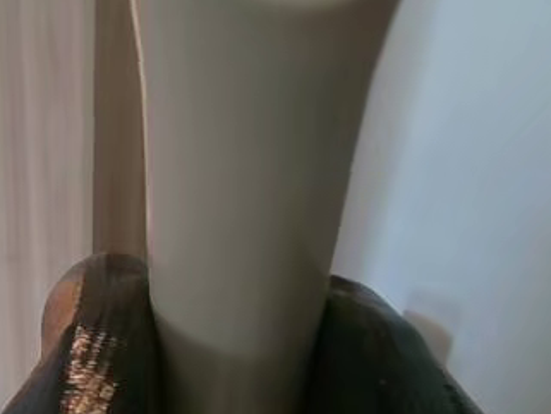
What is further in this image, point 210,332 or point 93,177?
point 93,177

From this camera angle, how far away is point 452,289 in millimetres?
995

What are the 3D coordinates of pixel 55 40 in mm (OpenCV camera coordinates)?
(-212, -161, 668)

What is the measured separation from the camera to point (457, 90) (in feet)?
3.04

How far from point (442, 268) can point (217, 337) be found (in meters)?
0.95

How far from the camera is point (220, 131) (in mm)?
65

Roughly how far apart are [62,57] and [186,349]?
64.3cm

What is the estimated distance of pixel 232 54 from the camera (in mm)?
62

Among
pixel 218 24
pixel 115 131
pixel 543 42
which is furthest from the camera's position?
pixel 543 42

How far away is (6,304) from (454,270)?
607mm

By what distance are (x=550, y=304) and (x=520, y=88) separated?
0.27 m

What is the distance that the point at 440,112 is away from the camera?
3.102ft

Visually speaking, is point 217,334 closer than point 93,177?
Yes

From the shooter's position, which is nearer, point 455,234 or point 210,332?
point 210,332

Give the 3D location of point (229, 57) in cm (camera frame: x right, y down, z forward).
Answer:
(-0.4, -1.3, 6.2)

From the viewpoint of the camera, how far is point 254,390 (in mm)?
82

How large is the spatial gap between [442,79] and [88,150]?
0.48 meters

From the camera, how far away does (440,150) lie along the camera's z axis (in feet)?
3.14

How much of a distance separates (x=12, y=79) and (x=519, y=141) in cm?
60.0

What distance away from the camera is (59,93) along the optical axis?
691 mm

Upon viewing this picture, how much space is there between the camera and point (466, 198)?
0.95 meters

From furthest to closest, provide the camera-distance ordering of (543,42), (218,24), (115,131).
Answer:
1. (543,42)
2. (115,131)
3. (218,24)

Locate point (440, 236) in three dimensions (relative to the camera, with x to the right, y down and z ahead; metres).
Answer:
(0.218, 0.041, 0.986)
